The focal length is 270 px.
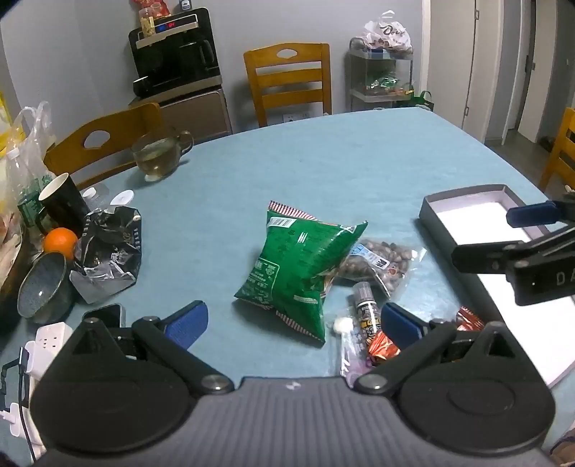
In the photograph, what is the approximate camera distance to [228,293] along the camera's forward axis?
0.308 metres

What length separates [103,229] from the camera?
13.04 inches

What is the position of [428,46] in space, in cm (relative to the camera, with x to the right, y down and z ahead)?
(96.6, -130.8, 128.6)

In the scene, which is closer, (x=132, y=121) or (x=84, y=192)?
(x=84, y=192)

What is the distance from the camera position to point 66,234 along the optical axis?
33.1cm

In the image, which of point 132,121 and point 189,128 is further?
point 189,128

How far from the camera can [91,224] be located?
31.3 centimetres

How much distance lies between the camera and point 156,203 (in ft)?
1.494

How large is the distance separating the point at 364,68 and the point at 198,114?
0.930 metres

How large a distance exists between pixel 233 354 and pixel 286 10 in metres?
1.498

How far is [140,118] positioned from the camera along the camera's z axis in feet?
1.774

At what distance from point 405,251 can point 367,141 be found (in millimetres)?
331

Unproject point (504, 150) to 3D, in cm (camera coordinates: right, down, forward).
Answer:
(235.7, -93.2, 206.1)

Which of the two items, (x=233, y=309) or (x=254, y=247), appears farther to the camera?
(x=254, y=247)

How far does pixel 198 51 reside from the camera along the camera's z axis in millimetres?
948

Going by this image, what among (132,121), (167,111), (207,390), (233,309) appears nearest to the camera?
(207,390)

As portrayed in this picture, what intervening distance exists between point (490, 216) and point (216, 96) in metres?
1.038

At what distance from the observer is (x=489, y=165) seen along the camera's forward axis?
1.458 ft

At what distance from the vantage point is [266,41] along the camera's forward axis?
111.8cm

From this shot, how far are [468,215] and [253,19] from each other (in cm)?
134.9

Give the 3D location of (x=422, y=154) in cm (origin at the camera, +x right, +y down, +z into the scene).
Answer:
(28.0, -17.0, 48.3)

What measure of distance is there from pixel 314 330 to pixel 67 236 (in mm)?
418

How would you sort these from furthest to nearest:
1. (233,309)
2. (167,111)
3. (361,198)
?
(167,111)
(361,198)
(233,309)
